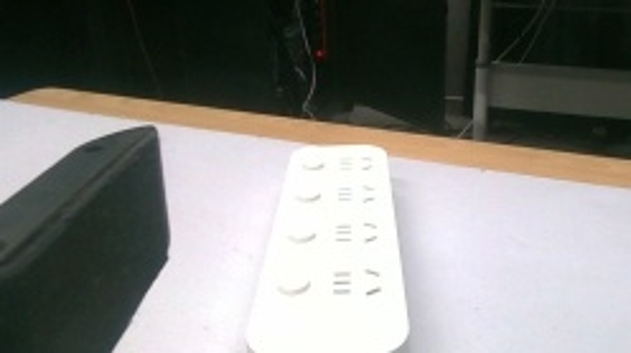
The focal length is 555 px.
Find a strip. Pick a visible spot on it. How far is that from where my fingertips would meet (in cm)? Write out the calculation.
Where the fingertips would meet: at (399, 143), depth ≈ 11.2 cm
Strip: at (334, 270), depth ≈ 26.7 cm
Ahead = object depth − fingertip depth = 26.7 − 11.2 = 15.5 cm
Right of the fingertips ≈ -1.9 cm
Down from the fingertips ≈ 7.0 cm
Straight-line distance = √(ahead² + right² + down²) = √(15.5² + (-1.9)² + 7.0²) = 17.1 cm
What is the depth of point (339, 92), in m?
2.45
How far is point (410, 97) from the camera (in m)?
2.34
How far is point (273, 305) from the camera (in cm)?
24.4
